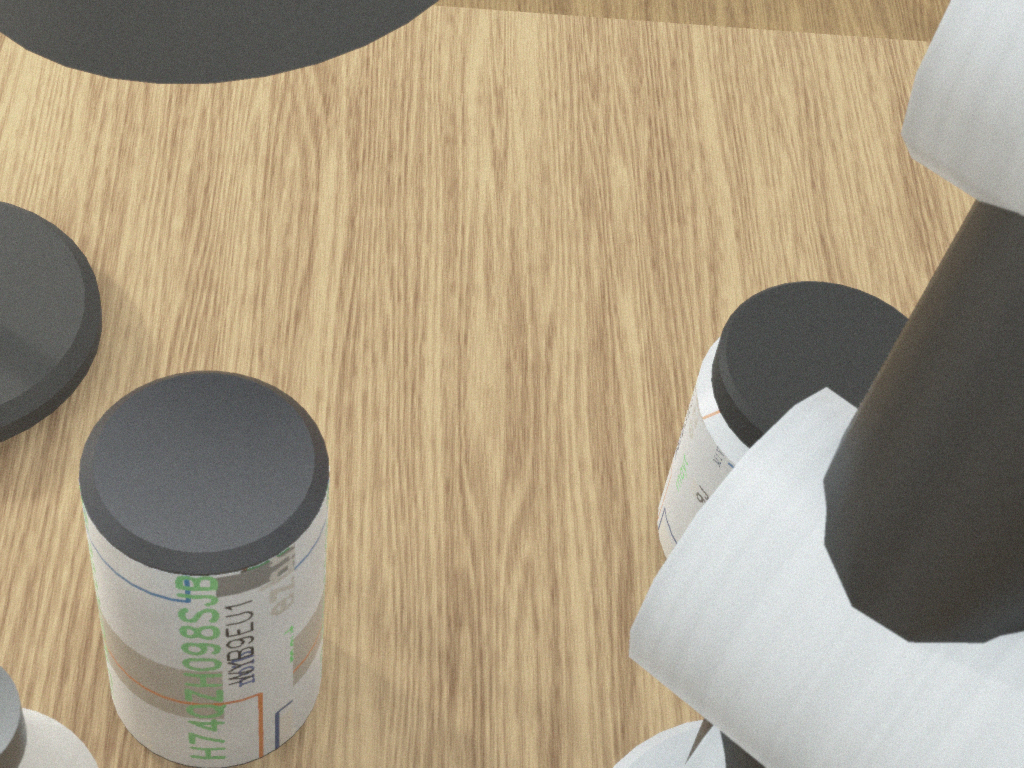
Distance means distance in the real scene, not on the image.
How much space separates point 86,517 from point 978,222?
24.9 cm

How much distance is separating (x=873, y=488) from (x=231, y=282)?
0.362m

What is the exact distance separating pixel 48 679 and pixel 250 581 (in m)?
0.132

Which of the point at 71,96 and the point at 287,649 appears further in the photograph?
the point at 71,96

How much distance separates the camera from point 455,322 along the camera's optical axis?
26.46 inches

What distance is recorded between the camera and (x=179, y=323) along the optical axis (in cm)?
65.8

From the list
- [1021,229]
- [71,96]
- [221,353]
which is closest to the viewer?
[1021,229]

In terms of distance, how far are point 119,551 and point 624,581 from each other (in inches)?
8.06

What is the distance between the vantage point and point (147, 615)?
0.481 meters

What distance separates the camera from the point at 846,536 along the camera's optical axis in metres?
0.371

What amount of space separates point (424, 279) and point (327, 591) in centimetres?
14.2

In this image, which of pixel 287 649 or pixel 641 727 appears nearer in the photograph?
pixel 287 649

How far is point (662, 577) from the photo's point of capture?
38.8 centimetres

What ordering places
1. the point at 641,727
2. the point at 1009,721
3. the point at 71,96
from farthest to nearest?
the point at 71,96
the point at 641,727
the point at 1009,721

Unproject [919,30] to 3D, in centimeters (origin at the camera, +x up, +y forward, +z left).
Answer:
(39.8, 202.3, -45.9)

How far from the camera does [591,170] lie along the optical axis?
0.728 metres

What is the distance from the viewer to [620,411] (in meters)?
0.655

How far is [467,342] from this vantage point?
26.25 inches

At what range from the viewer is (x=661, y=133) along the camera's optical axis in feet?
2.444

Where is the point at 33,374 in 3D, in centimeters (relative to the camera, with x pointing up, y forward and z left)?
(0.3, 61.5, 16.4)

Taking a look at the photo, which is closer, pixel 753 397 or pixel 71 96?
pixel 753 397

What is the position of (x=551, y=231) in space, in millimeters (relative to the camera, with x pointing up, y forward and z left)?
(60, 705, -16)

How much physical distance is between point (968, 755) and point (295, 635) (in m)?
0.214
